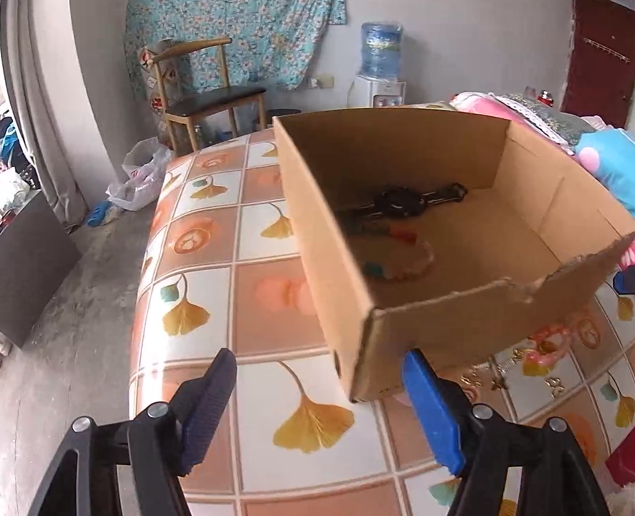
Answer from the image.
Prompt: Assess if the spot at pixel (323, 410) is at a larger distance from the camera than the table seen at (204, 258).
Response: Nope.

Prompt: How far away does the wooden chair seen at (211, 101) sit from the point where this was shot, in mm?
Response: 1032mm.

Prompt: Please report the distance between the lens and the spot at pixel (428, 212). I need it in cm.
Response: 30.2cm.

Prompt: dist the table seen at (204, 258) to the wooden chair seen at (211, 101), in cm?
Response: 107.9cm.

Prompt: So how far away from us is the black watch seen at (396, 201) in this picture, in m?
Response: 0.294m.

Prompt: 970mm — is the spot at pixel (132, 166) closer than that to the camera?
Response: Nope.

